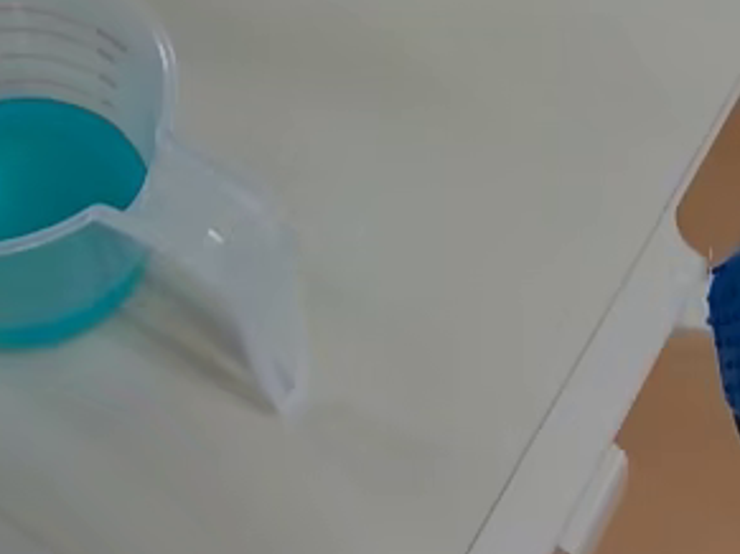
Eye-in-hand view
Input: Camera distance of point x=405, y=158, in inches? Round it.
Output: 14 inches
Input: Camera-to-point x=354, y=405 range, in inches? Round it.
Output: 12 inches
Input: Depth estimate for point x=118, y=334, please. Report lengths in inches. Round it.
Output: 12 inches
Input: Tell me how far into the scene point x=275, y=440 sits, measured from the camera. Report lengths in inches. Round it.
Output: 12 inches
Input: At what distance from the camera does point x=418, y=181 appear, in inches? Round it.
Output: 14 inches
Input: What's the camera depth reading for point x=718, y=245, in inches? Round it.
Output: 15 inches
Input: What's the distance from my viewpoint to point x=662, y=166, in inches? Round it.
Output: 15 inches
